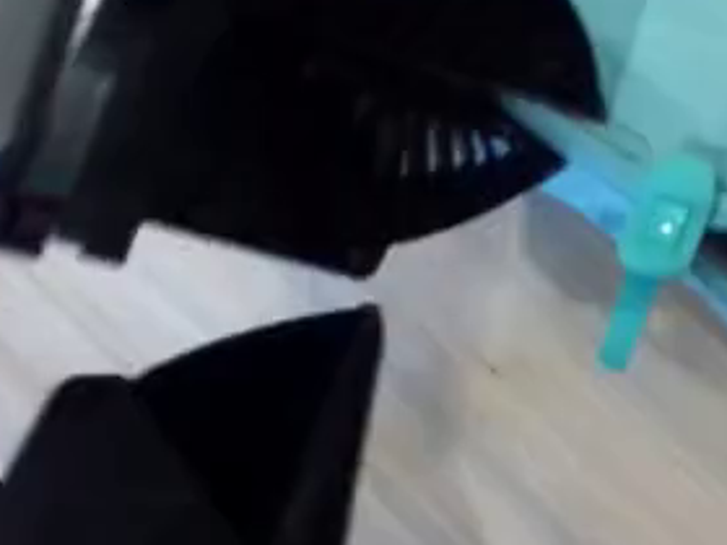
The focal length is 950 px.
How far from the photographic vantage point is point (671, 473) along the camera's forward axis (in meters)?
0.345

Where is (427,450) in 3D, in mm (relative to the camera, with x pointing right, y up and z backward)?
(26, -72, -390)

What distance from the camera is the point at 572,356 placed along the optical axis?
34.7 centimetres

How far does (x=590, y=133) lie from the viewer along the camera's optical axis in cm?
22.6

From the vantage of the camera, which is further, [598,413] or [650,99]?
[598,413]

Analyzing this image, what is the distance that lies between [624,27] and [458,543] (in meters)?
0.240

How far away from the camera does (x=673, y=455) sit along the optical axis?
342mm

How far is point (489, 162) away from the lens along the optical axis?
0.745 ft

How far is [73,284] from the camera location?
1.439 ft

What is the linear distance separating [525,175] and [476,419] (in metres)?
0.164

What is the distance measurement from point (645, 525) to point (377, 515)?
0.115 metres

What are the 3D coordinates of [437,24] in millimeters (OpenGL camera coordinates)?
(15, 49, -187)

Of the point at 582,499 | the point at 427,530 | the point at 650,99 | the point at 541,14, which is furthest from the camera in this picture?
the point at 427,530

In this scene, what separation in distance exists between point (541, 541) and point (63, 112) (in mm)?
280

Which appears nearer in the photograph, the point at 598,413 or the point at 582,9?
the point at 582,9

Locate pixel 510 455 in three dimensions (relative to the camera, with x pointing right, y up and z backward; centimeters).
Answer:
(5.8, -7.3, -37.4)

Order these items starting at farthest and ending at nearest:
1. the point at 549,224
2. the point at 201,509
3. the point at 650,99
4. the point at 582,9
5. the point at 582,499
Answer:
the point at 582,499, the point at 549,224, the point at 582,9, the point at 650,99, the point at 201,509

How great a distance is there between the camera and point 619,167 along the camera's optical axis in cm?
22.3

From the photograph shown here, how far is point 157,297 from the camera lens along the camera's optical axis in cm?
42.2

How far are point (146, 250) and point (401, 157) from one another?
22.8 centimetres

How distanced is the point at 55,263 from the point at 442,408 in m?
0.180

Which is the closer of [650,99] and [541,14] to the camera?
[541,14]

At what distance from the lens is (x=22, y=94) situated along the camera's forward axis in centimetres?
16.2
